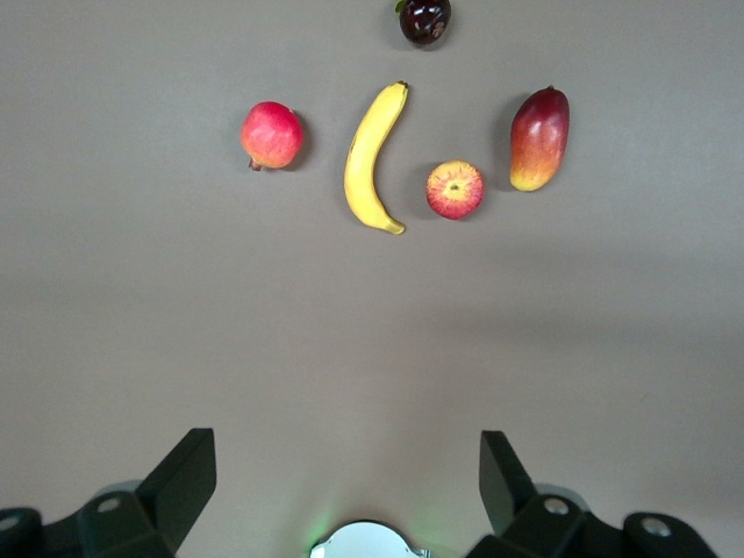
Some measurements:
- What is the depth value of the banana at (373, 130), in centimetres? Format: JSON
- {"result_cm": 56.2}
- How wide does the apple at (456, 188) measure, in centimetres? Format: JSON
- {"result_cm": 7.1}
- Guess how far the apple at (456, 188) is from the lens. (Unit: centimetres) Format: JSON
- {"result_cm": 54.5}
